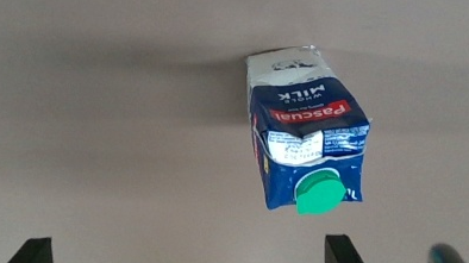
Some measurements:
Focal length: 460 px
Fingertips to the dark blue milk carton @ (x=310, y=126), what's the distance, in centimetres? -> 16.3 centimetres
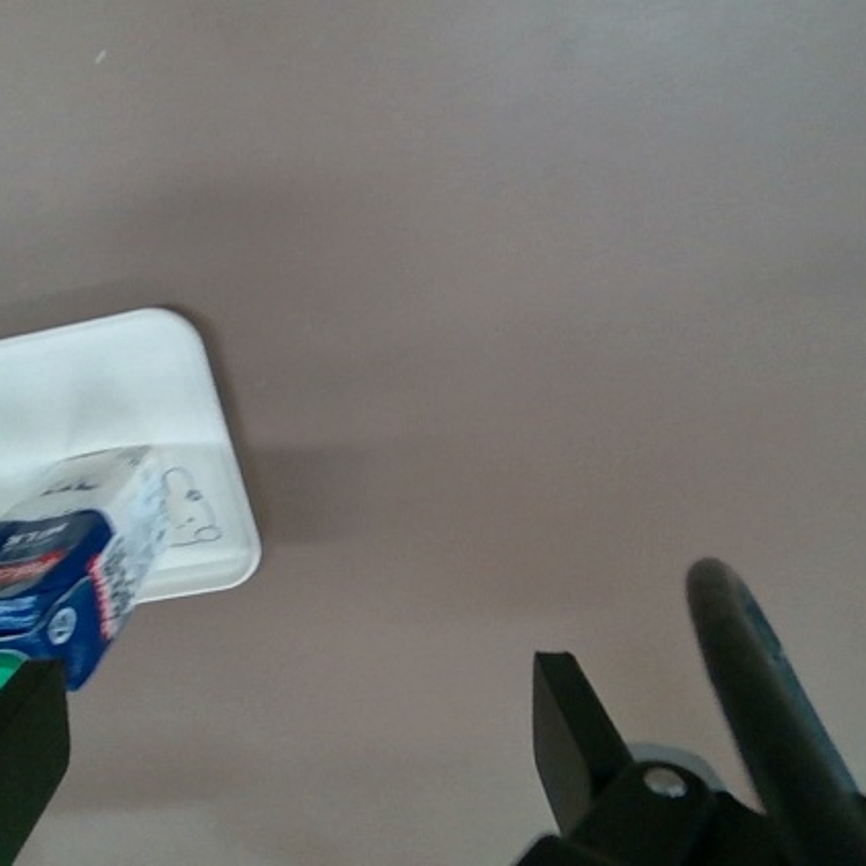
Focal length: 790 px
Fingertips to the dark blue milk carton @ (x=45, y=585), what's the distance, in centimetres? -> 27.4 centimetres
